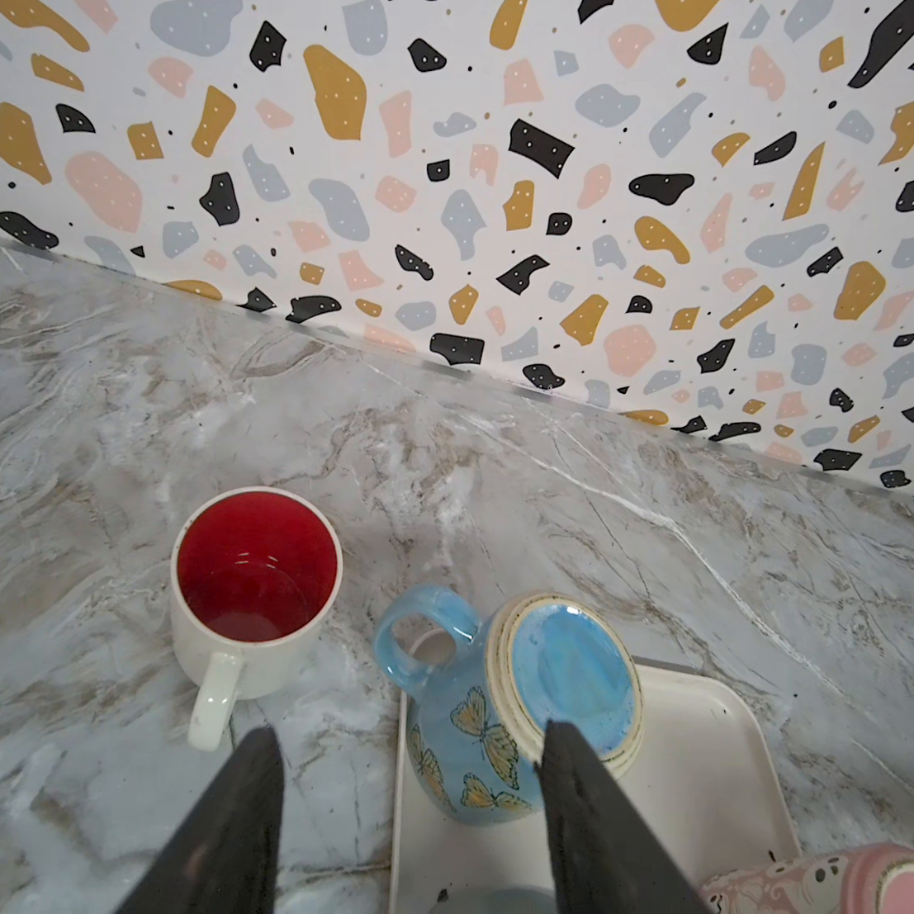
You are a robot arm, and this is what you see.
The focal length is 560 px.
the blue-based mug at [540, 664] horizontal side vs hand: Right
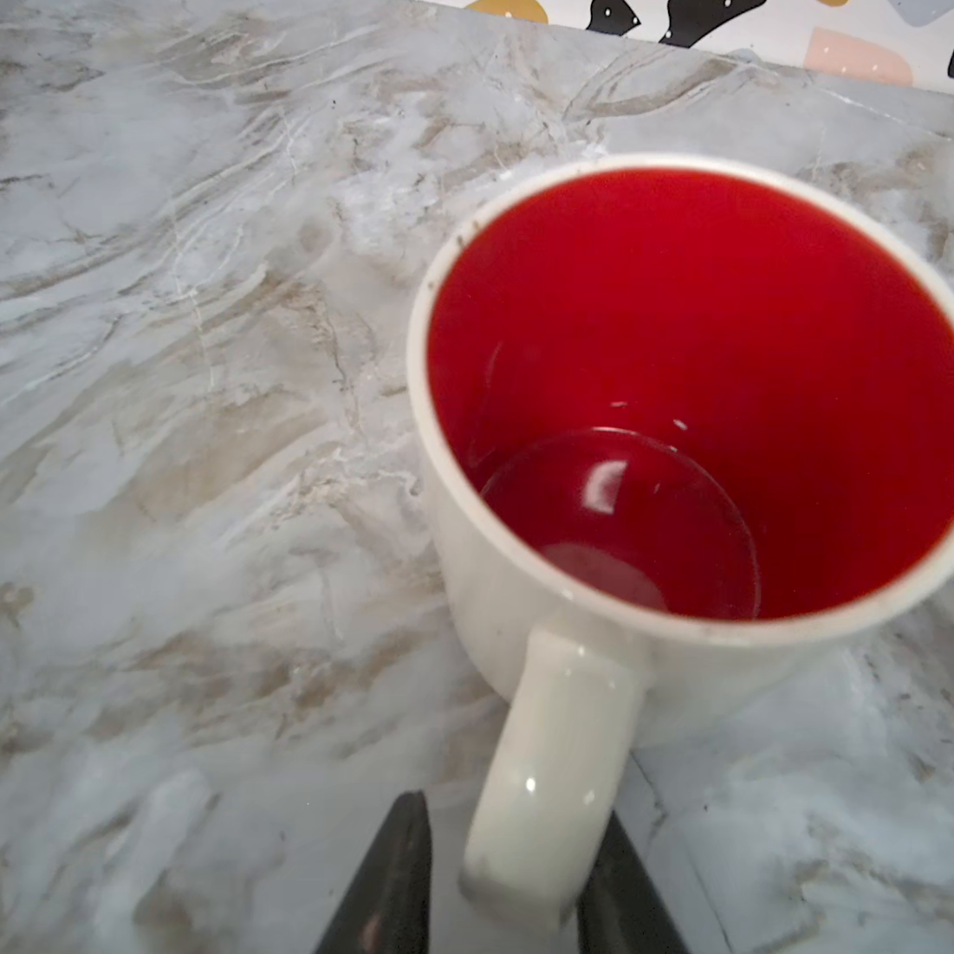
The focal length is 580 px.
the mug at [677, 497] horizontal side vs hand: Right
